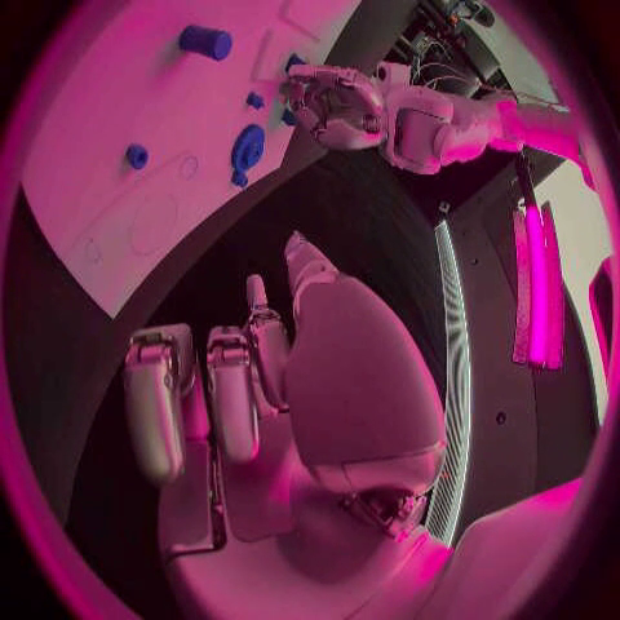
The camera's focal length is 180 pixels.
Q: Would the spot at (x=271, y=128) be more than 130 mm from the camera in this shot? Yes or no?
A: Yes
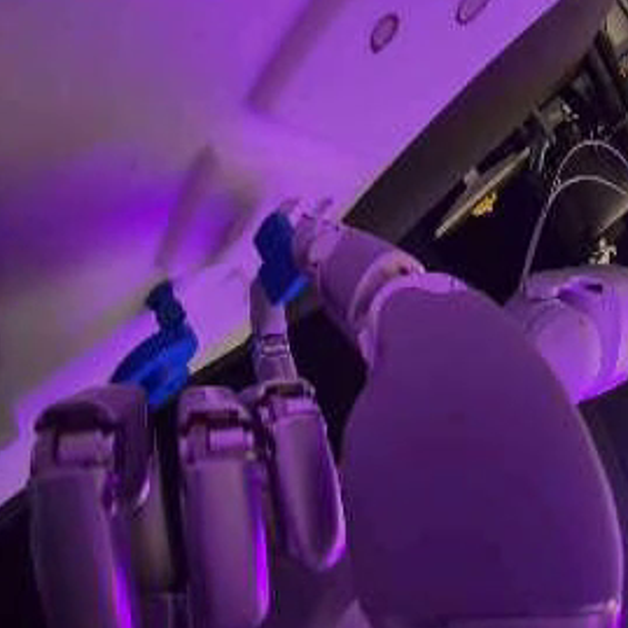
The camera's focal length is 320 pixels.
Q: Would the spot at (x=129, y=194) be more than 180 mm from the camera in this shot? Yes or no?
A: No
